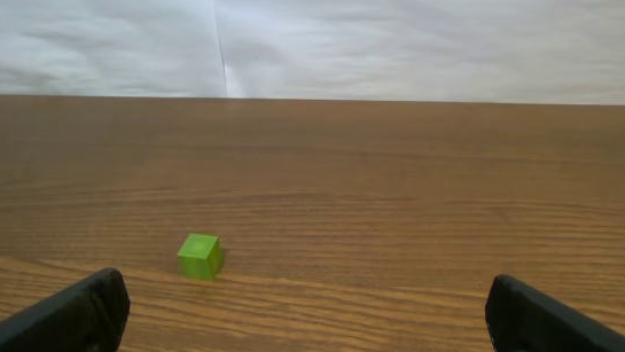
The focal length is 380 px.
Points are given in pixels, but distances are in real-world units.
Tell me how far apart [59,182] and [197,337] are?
1.001 ft

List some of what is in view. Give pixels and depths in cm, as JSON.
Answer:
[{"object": "white wall", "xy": [399, 25], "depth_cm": 56.1}, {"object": "green cube", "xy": [200, 256], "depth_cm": 31.1}]

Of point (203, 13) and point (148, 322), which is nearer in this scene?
point (148, 322)

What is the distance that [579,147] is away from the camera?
0.490 m

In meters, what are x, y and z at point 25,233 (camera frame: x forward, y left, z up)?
(0.372, 0.292, -0.058)

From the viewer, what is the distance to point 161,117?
0.597m

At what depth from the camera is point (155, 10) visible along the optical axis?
0.586 metres

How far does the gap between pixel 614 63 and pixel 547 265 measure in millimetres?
417

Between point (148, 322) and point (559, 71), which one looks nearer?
point (148, 322)

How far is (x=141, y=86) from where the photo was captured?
2.183ft

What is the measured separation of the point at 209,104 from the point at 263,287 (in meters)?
0.409

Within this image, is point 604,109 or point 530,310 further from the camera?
point 604,109

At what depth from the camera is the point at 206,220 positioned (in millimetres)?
383

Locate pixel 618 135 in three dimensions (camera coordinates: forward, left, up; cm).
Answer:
(51.4, -41.4, 5.4)

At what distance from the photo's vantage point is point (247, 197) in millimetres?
416

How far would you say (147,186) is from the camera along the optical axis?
0.436 metres

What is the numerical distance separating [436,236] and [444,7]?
35.8cm

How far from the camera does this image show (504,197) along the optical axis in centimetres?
40.6
